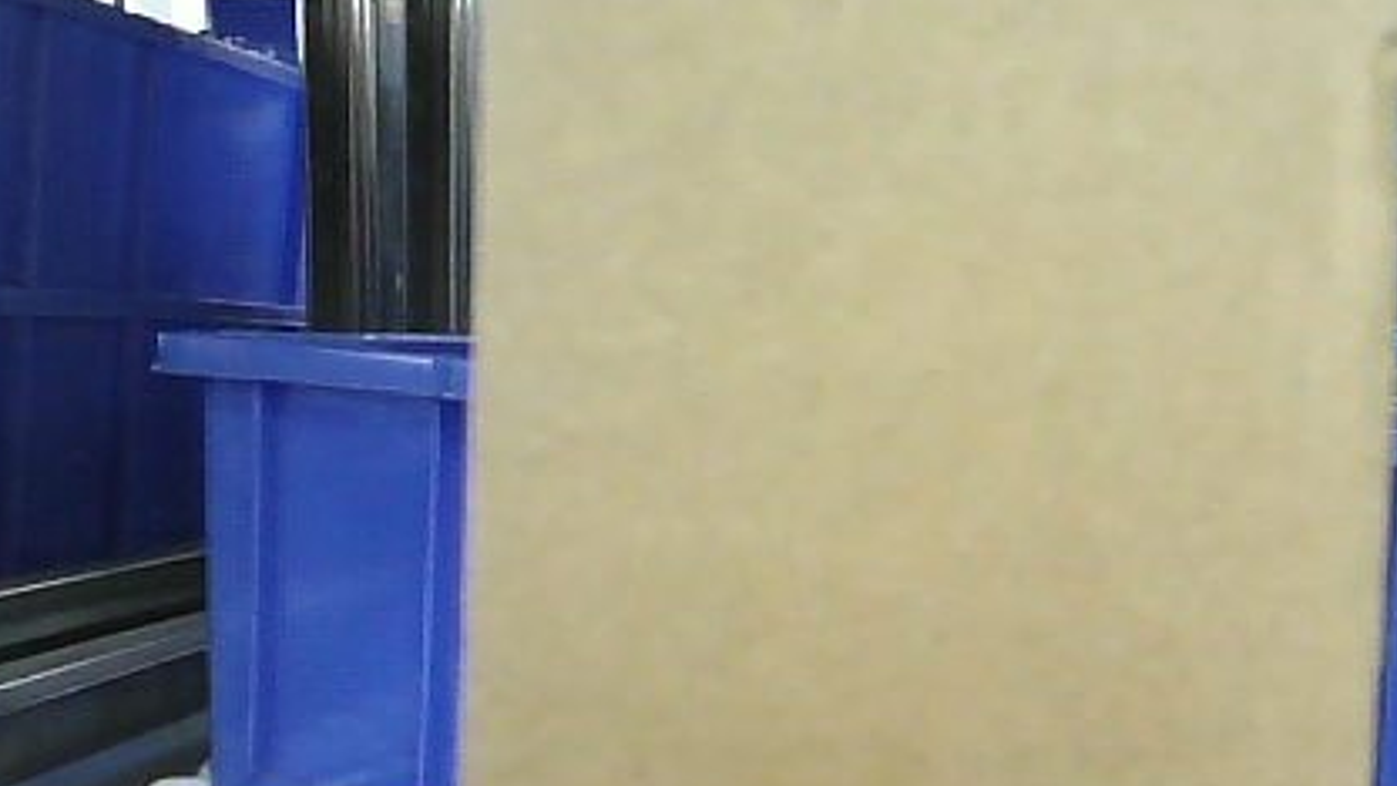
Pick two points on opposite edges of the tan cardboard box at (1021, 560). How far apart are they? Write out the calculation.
Physical size ~ 4.6 cm
Edges: (471, 542), (1384, 572)
Size in the image = sqrt((1384 - 471)**2 + (572 - 542)**2) = 913 px
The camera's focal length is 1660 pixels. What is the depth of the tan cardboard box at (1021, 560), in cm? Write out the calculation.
Distance = focal length * physical size / size in the image = 1660 * 4.6 / 913 = 8.4 cm
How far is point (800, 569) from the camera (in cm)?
8.3
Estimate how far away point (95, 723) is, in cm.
67.3
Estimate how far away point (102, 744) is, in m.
0.677
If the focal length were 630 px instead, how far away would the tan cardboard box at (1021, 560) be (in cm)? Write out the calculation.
Distance = focal length * physical size / size in the image = 630 * 4.6 / 913 = 3.2 cm
